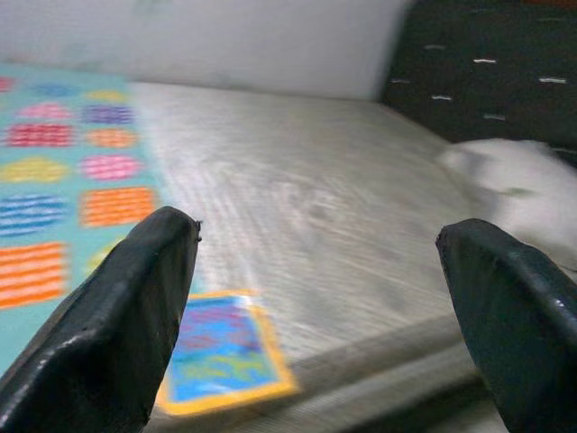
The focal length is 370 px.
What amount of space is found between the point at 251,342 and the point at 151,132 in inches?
30.04

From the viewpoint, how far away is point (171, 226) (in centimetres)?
8.6

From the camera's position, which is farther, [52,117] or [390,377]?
[52,117]

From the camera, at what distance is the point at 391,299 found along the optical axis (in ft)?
2.177

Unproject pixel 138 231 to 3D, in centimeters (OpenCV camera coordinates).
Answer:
(-3.4, 0.4, 8.3)

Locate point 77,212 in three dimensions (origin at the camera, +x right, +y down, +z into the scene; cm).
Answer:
(-39.9, -0.1, 69.7)

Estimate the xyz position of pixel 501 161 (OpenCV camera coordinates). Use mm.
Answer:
(618, -151, 1067)

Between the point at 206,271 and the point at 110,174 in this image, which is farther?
the point at 110,174

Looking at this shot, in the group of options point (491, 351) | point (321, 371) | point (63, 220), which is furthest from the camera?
point (63, 220)

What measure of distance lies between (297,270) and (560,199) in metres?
0.689

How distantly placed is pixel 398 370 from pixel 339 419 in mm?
124

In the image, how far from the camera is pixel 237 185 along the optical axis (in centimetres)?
89.9

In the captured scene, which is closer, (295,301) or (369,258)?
(295,301)

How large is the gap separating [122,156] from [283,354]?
2.145ft

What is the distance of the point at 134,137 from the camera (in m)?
1.008

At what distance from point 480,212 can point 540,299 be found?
103.8 cm

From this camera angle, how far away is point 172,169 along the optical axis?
0.906m

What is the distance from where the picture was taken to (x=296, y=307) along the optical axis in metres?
0.601

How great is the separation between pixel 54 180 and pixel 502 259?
0.874 m

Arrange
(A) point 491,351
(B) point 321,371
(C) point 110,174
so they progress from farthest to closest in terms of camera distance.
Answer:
(C) point 110,174
(B) point 321,371
(A) point 491,351

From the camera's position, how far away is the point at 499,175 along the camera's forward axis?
3.348 feet

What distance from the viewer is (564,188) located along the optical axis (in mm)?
928

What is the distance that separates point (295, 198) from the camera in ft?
2.946
